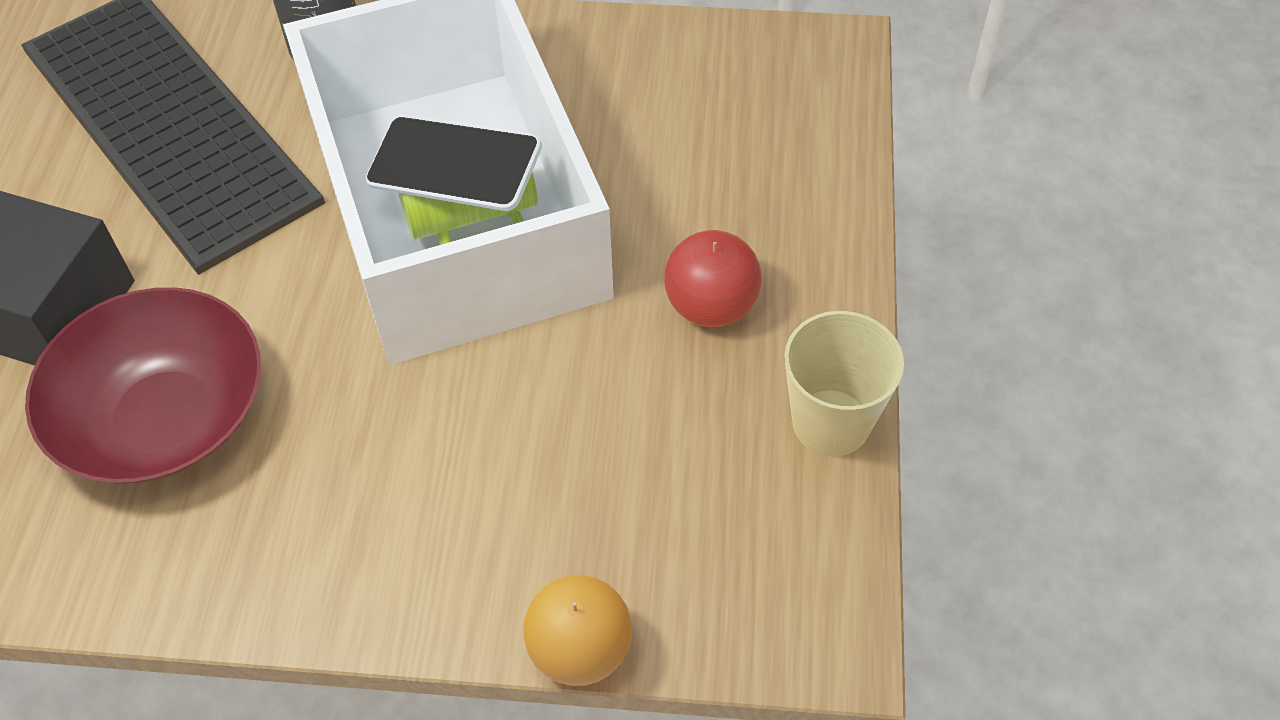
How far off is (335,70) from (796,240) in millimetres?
449

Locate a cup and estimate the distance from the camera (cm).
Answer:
(840, 376), 110.6 cm

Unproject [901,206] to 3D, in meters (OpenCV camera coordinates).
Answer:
(0.443, -0.260, 2.309)

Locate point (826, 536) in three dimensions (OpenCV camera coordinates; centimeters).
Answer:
(14.4, 13.6, 105.1)

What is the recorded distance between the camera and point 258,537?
1057mm

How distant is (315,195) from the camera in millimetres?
1231

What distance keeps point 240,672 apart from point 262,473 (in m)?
0.16

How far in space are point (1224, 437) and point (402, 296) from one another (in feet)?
4.77

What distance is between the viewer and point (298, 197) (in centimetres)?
122.7

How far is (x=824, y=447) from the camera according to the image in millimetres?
1077

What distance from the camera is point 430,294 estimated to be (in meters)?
1.09

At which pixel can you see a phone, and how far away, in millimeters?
(454, 162), 1124 millimeters

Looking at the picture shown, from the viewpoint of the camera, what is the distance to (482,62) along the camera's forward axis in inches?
51.30

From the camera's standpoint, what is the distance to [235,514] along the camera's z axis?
1068 mm

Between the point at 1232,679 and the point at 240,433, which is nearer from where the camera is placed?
the point at 240,433

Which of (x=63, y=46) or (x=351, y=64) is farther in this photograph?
(x=63, y=46)

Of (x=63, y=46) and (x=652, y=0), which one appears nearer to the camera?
(x=63, y=46)

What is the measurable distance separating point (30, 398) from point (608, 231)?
1.554 ft

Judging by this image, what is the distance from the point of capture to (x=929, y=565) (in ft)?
6.37
